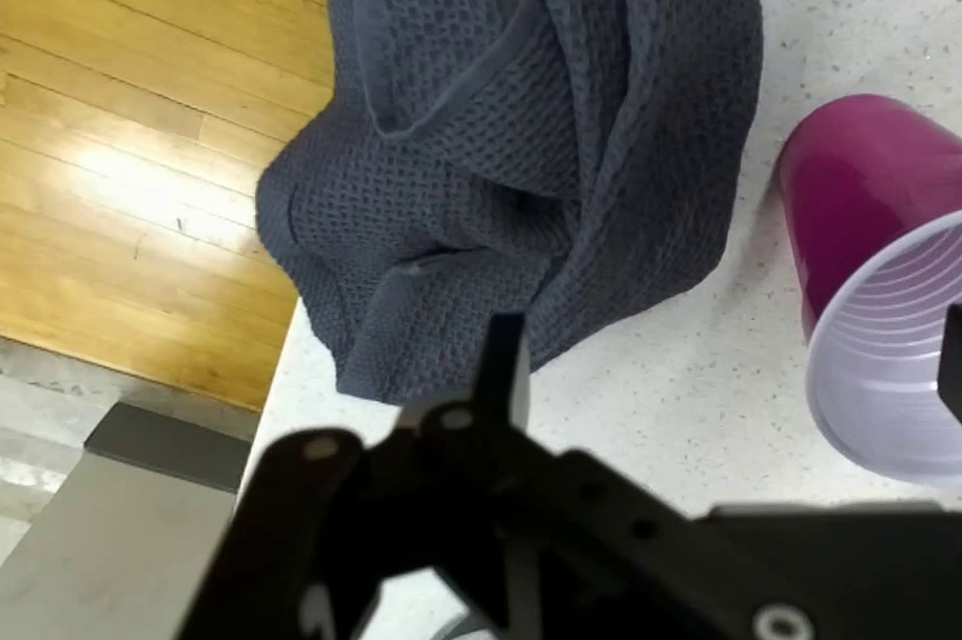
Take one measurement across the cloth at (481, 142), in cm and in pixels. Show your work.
Actual span ≈ 15.9 cm
Edge pixels: (291, 142), (743, 142)
Apparent span = 743 - 291 = 452 px
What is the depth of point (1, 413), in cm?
146.9
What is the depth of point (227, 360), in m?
1.42
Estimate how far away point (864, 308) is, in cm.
24.9
